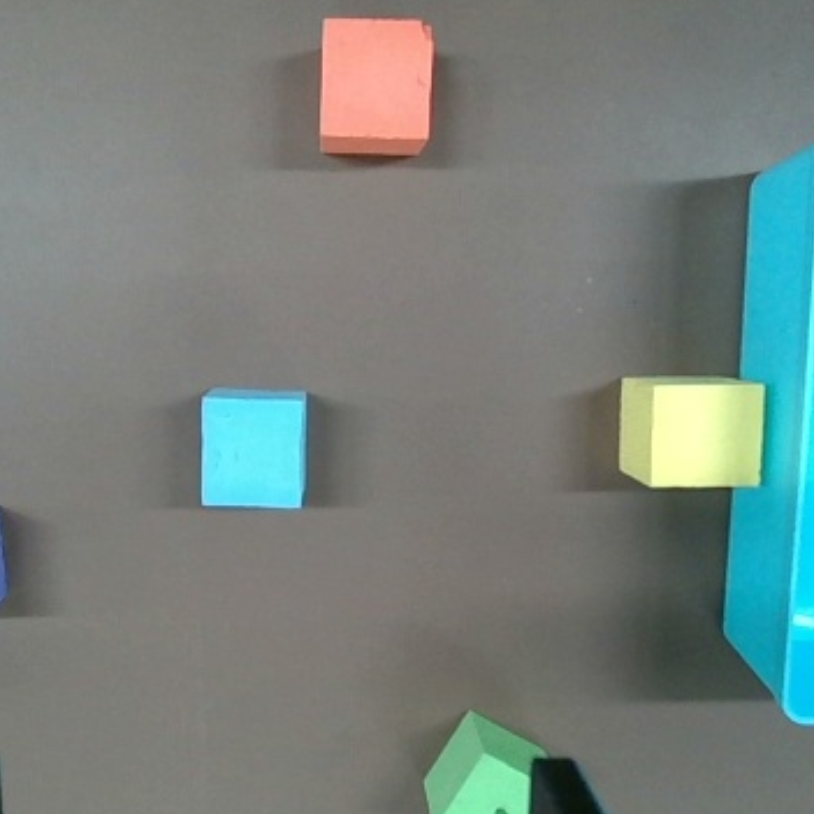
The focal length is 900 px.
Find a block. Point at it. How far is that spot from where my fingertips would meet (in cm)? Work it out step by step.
Where the fingertips would meet: pixel (273, 778), depth: about 16.4 cm
Block: pixel (376, 59), depth: about 47.8 cm
Forward = object depth - fingertip depth = 47.8 - 16.4 = 31.4 cm
Right of the fingertips: about 3.4 cm
Down from the fingertips: about -26.9 cm
Straight-line distance = sqrt(forward^2 + right^2 + down^2) = sqrt(31.4^2 + 3.4^2 + (-26.9)^2) = 41.5 cm
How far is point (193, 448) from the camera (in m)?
0.57
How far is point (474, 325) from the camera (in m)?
0.56
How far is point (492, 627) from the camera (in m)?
0.59
